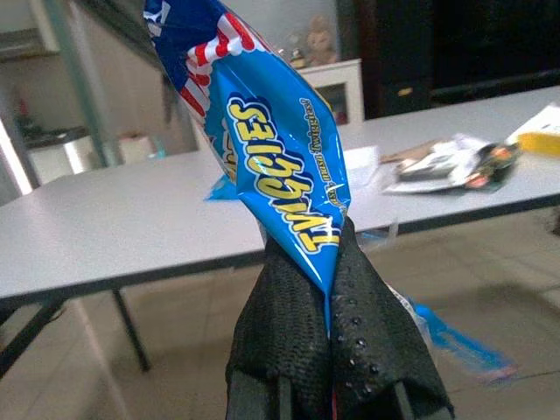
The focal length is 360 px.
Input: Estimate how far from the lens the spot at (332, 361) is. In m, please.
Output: Approximately 0.059 m
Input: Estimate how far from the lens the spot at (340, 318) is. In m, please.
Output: Approximately 0.061 m
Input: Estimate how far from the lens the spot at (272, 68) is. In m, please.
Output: Approximately 0.093 m
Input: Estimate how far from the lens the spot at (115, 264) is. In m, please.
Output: Approximately 0.399 m
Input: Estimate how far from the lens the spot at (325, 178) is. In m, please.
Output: Approximately 0.097 m
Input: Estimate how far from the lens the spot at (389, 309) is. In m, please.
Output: Approximately 0.064 m
